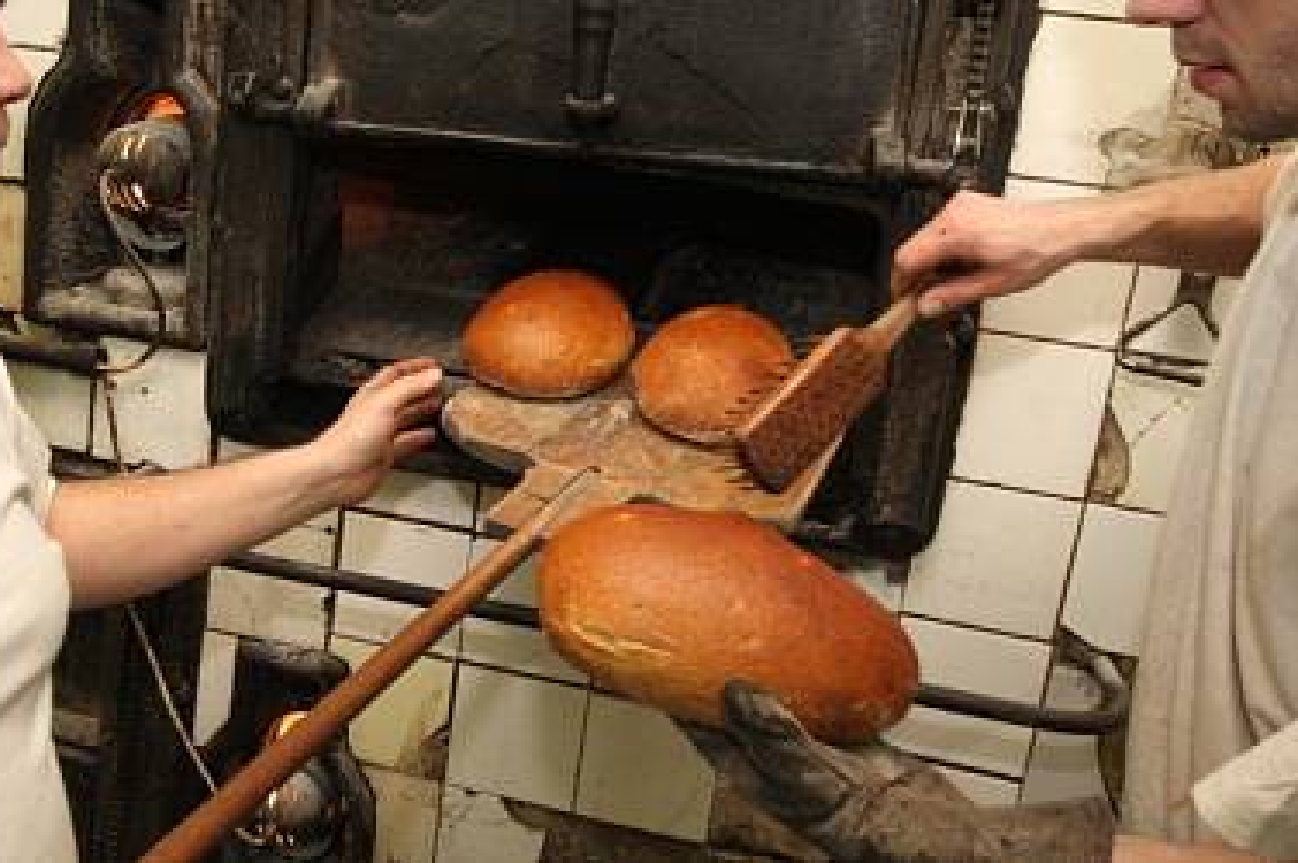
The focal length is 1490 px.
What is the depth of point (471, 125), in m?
1.391
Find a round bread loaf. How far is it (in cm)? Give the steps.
Position in the image: (723, 619)
Opposite edges: (540, 560), (916, 681)
Size in pixels = sqrt((916 - 540)^2 + (681 - 560)^2) = 395 px
True size: about 27.3 cm
Distance from the camera = focal length * true size / size in pixels = 1490 * 27.3 / 395 = 103.0 cm
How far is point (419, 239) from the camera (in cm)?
167.6
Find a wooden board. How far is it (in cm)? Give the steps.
Position in the image: (612, 457)
Opposite edges: (443, 422), (812, 495)
Size in pixels = sqrt((812 - 443)^2 + (495 - 422)^2) = 376 px
True size: about 33.2 cm
Distance from the camera = focal length * true size / size in pixels = 1490 * 33.2 / 376 = 131.6 cm
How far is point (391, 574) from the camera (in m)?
1.634
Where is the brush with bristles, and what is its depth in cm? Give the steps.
Position in the image: (823, 398)
Opposite edges: (750, 471), (913, 295)
Size in pixels = sqrt((913 - 750)^2 + (471 - 295)^2) = 240 px
True size: about 19.5 cm
Distance from the camera = focal length * true size / size in pixels = 1490 * 19.5 / 240 = 121.1 cm
